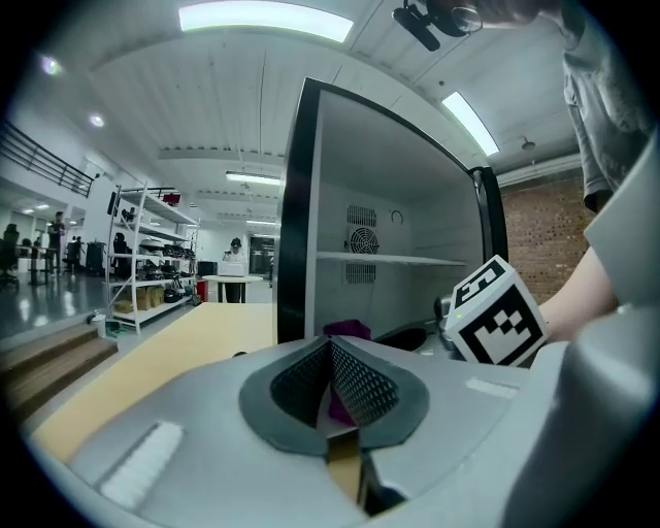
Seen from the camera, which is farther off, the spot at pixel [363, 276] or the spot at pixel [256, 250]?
The spot at pixel [256, 250].
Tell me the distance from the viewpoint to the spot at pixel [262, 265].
Roughly 419.9 cm.
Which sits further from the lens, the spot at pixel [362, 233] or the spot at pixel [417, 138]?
The spot at pixel [362, 233].
